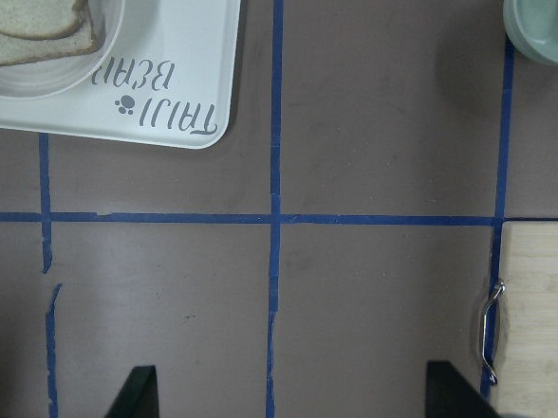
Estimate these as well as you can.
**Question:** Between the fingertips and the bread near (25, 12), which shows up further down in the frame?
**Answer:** The fingertips are further down in the frame.

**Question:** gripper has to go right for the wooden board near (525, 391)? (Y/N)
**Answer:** Y

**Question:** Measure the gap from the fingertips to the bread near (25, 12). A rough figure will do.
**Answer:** Estimated at 17 inches.

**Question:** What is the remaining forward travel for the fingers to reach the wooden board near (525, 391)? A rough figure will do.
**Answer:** Still 12 inches.

